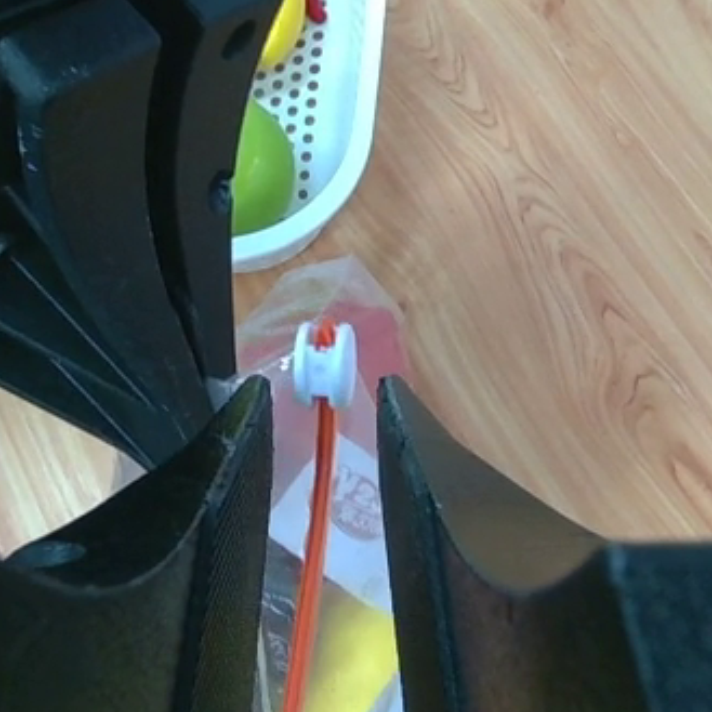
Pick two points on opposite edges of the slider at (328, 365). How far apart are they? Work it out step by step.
True size ≈ 1.2 cm
Edge pixels: (288, 365), (356, 365)
Size in the image = 356 − 288 = 68 px
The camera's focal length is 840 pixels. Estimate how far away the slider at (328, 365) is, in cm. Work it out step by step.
Distance = focal length × true size ÷ size in the image = 840 × 1.2 ÷ 68 = 14.8 cm
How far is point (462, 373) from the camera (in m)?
0.440
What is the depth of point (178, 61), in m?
0.126
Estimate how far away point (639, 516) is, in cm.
41.1
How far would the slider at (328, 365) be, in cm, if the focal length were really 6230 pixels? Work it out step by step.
Distance = focal length × true size ÷ size in the image = 6230 × 1.2 ÷ 68 = 109.9 cm
